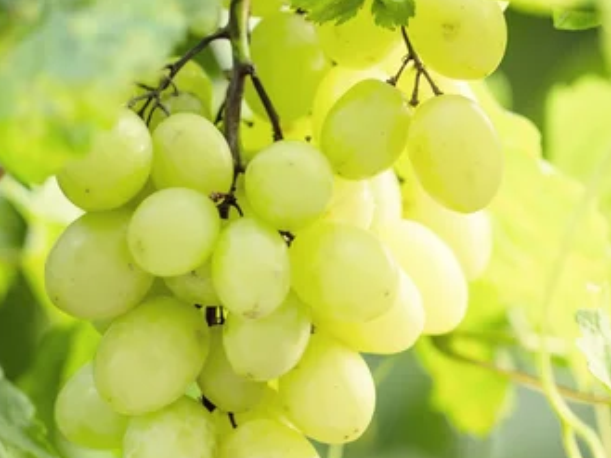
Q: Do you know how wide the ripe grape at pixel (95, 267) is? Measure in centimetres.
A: About 2.1 centimeters, judging by the image.
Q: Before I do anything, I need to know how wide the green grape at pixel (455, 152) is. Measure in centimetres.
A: Close to 1.8 centimeters.
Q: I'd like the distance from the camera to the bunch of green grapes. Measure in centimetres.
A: The depth is 39.3 centimeters.
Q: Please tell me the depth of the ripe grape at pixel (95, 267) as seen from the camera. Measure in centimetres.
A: About 40.2 centimeters.
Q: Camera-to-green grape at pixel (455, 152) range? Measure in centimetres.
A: 40.3 centimeters from the camera.
